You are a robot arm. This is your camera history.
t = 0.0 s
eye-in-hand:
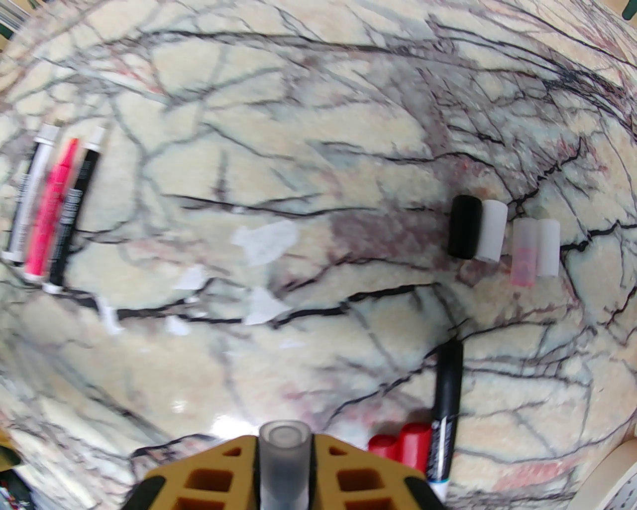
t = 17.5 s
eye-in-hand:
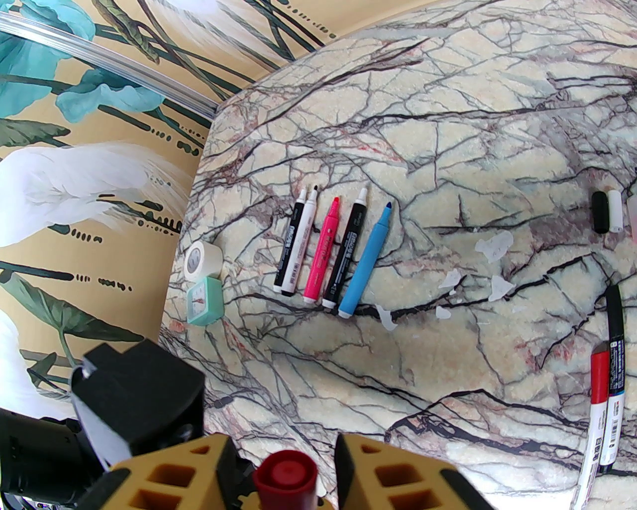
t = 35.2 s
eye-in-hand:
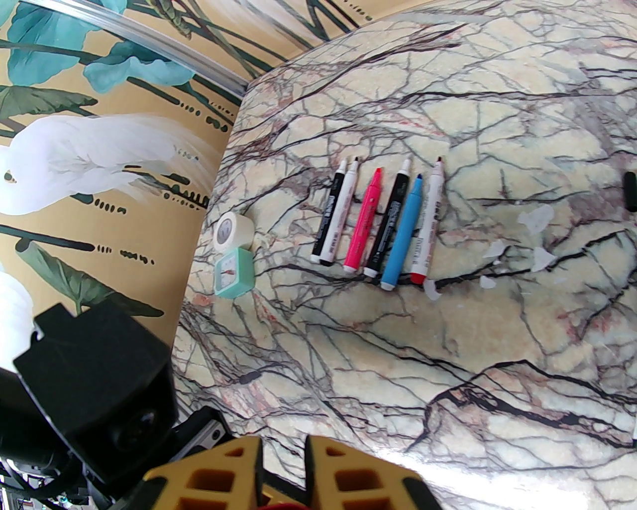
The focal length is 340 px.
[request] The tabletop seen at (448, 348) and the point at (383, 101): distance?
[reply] 31.3 centimeters
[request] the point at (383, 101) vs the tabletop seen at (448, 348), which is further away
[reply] The point at (383, 101)
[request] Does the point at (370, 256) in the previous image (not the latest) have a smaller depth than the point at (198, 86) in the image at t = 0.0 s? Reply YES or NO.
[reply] NO
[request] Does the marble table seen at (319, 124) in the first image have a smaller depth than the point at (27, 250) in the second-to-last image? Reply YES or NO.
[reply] YES
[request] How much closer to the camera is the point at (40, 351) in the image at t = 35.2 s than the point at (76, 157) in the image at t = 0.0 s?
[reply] 15.6 centimeters
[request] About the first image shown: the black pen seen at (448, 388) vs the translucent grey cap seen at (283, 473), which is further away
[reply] The black pen
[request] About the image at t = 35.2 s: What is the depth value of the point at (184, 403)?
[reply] 54.8 centimeters
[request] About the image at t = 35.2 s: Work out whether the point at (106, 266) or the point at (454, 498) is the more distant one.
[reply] The point at (106, 266)
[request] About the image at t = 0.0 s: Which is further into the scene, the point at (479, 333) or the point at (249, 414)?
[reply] The point at (249, 414)
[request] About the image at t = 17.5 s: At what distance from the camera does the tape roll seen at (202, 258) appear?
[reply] 50.7 centimeters
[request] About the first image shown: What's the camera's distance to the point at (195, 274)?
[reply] 19.1 centimeters
